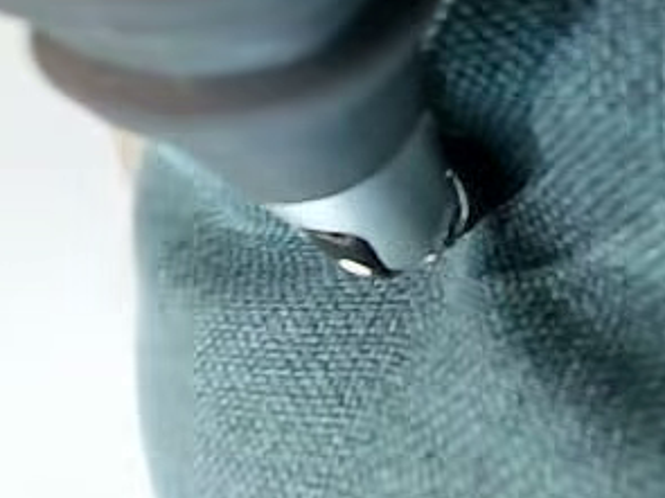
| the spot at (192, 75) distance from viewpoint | 6.4 centimetres |
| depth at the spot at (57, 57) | 6.7 centimetres |
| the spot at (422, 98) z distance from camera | 7.7 centimetres |
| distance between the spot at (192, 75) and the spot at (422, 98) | 2.6 centimetres |
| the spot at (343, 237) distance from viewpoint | 8.4 centimetres |
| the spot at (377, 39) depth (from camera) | 6.7 centimetres |
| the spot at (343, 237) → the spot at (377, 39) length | 2.6 centimetres |
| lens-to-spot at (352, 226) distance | 8.2 centimetres |
